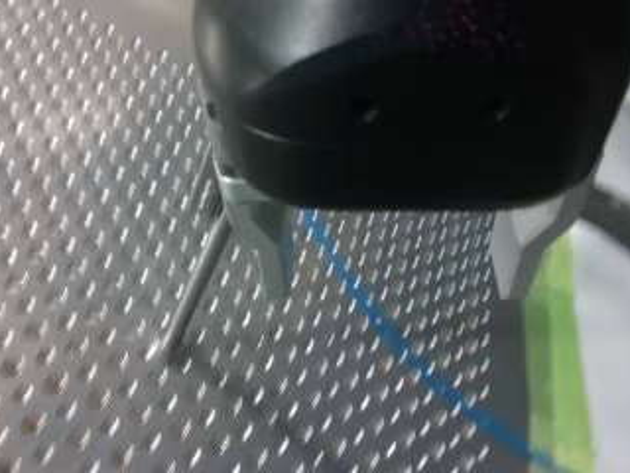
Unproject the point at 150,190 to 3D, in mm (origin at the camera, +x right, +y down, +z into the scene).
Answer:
(-99, -28, 369)

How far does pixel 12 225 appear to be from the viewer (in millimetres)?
321

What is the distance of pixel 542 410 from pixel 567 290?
0.404 feet

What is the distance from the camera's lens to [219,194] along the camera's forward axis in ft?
1.277

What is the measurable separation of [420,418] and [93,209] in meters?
0.222

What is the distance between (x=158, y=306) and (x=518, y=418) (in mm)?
233

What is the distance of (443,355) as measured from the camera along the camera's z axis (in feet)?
1.248

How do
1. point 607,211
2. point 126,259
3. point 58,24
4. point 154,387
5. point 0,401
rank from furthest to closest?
point 607,211 → point 58,24 → point 126,259 → point 154,387 → point 0,401

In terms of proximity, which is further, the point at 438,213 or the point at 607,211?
the point at 607,211

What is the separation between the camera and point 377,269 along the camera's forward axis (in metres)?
0.403

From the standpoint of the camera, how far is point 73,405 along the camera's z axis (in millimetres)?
279

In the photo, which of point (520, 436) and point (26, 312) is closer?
point (26, 312)

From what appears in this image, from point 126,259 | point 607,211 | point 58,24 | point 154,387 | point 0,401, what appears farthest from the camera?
point 607,211

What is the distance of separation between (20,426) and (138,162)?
0.172 metres

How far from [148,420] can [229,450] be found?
0.135 feet

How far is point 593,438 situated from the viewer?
1.269 feet

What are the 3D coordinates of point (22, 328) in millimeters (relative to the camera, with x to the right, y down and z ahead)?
(-138, 43, 291)

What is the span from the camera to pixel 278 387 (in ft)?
1.059

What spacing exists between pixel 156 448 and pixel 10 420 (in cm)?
6.3

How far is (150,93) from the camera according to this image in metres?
0.418

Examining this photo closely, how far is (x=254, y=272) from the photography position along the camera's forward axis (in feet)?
1.190

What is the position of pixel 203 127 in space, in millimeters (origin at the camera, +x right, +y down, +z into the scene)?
(-76, -75, 418)

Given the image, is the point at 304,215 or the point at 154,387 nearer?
the point at 154,387
